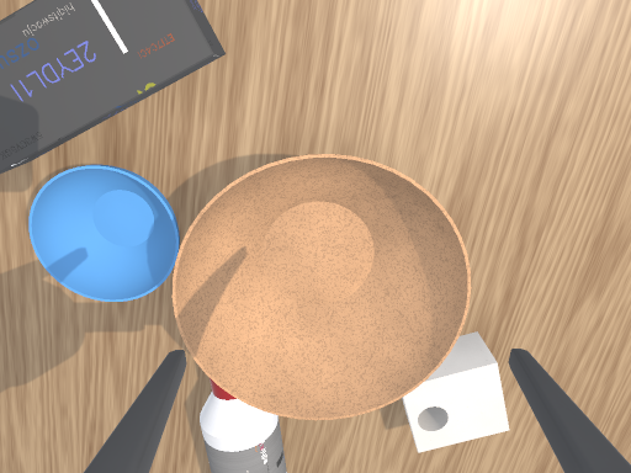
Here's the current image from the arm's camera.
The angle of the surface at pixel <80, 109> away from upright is 90 degrees.
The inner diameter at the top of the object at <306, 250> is 6.4 in.
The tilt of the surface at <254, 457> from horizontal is 24 degrees.
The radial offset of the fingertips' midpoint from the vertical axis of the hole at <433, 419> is 7.3 in.
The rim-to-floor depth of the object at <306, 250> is 2.6 in.
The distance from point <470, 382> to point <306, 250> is 5.7 in.
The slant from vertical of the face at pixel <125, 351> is 90 degrees.
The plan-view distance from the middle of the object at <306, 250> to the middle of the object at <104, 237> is 5.2 in.
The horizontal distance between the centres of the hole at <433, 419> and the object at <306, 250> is 5.4 in.
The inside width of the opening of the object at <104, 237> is 3.3 in.
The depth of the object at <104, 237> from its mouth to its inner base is 1.3 in.
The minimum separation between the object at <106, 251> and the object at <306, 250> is 0.6 in.
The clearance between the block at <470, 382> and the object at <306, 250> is 1.0 in.
